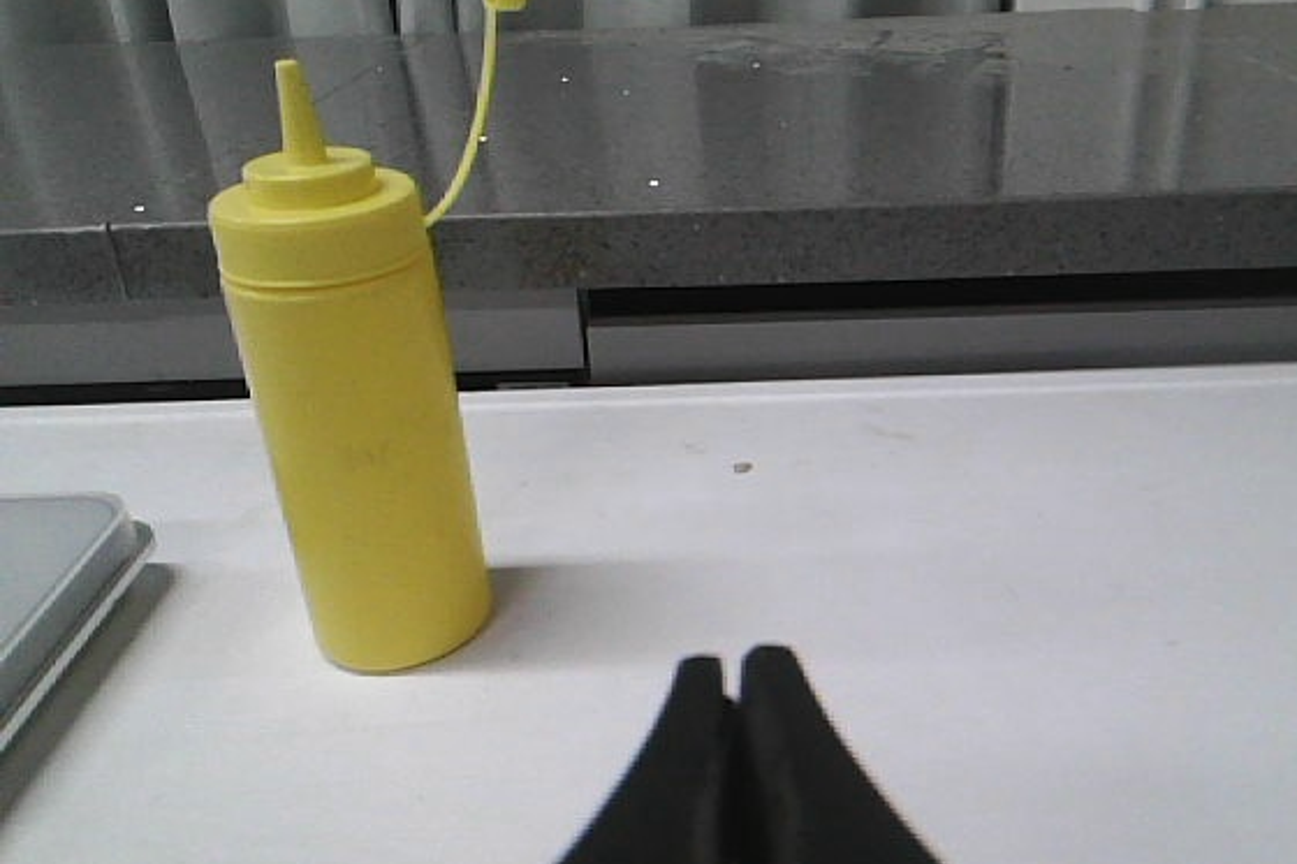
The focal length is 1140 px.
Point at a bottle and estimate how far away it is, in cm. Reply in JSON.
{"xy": [332, 293], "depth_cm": 33.1}
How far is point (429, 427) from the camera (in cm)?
36.8
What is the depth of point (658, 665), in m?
0.40
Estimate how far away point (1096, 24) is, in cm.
100.7
